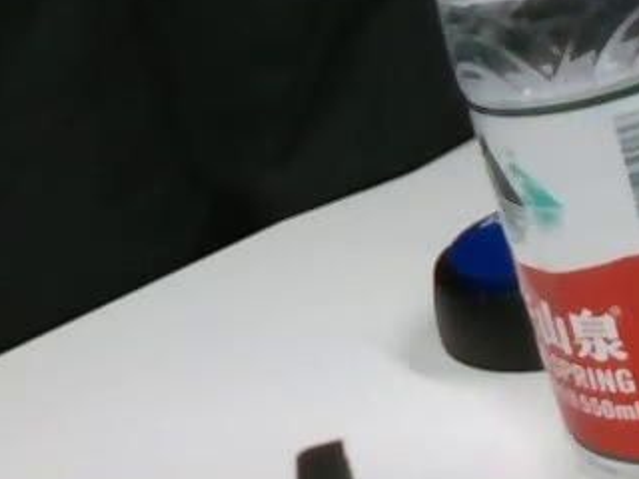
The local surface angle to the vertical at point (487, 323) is 11 degrees.
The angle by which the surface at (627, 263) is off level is 90 degrees.
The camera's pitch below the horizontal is 19 degrees.
